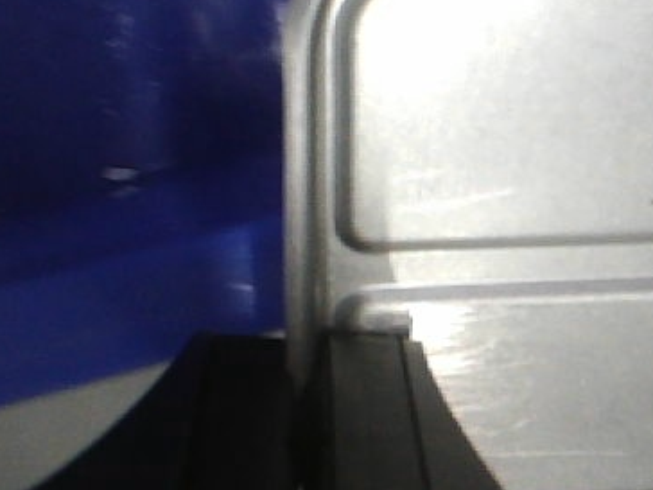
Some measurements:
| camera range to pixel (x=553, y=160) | 12 cm |
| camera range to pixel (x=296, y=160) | 11 cm |
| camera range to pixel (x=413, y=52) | 11 cm |
